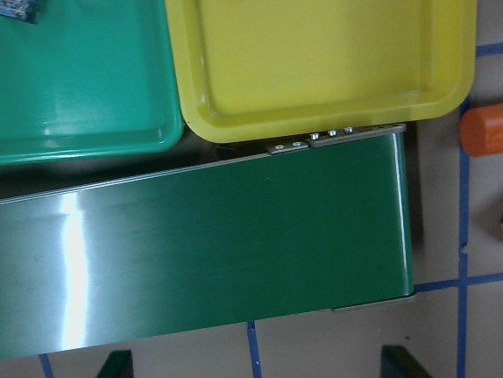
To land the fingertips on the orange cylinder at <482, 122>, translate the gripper 8.8 inches to the right, 4.5 inches up and 9.0 inches forward.
